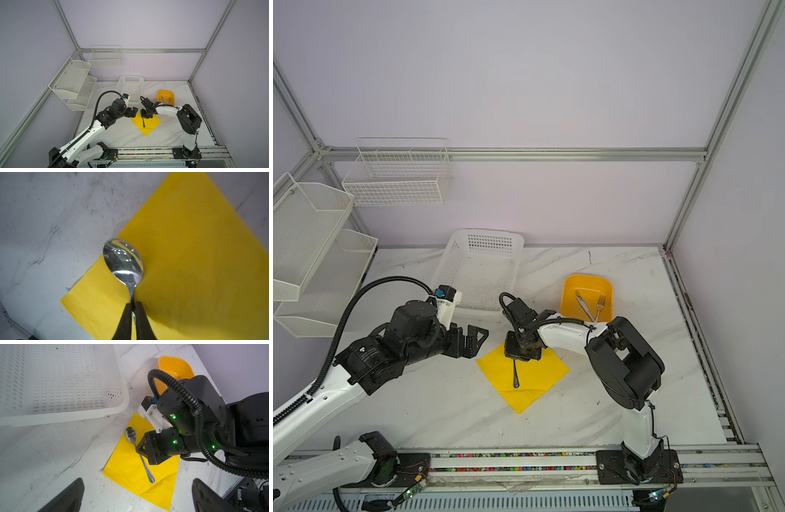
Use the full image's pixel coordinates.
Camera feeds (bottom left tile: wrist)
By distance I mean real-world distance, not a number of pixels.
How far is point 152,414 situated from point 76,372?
273mm

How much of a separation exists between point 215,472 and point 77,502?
1.511 feet

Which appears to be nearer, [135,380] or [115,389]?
[115,389]

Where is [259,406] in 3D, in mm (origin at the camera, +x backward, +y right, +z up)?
(-124, 152, 24)

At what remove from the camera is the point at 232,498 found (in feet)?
1.19

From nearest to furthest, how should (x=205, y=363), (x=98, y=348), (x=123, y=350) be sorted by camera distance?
(x=98, y=348) < (x=123, y=350) < (x=205, y=363)

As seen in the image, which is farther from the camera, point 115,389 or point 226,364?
point 226,364

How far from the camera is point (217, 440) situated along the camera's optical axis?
14.5 centimetres

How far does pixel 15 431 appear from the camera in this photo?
260 mm

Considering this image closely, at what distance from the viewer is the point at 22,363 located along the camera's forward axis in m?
0.29

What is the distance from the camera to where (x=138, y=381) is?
408 millimetres

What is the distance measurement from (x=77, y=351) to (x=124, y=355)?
16.9cm

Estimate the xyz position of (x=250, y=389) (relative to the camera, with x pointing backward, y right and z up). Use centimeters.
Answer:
(-48.9, 56.2, 17.3)

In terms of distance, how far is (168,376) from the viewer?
117mm

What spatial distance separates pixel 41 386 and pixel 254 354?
0.83m

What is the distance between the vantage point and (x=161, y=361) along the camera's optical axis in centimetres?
40.8

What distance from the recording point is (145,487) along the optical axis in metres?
0.30
